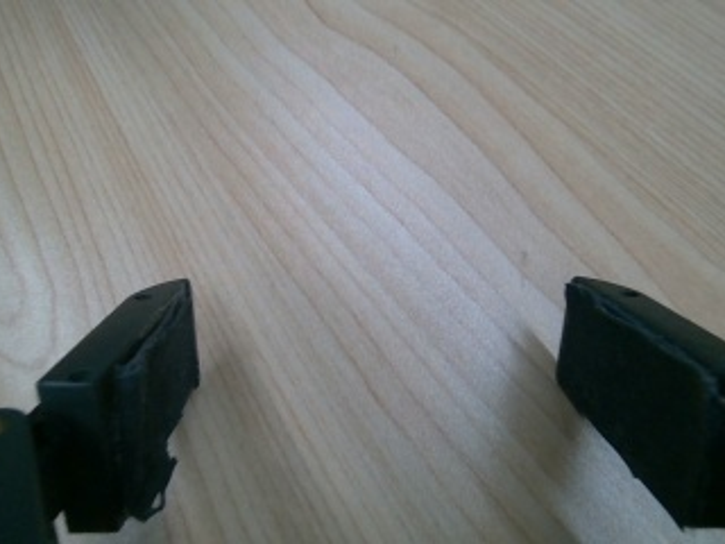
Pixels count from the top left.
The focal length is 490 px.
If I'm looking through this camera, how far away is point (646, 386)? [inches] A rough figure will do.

The depth is 3 inches.

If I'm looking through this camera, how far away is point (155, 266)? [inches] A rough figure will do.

The depth is 4 inches.

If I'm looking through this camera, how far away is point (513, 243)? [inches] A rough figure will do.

The depth is 5 inches.

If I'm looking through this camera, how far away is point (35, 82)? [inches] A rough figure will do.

The depth is 5 inches.

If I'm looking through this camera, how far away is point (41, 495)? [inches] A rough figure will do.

The depth is 2 inches.

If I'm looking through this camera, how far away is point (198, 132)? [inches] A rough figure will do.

The depth is 5 inches.

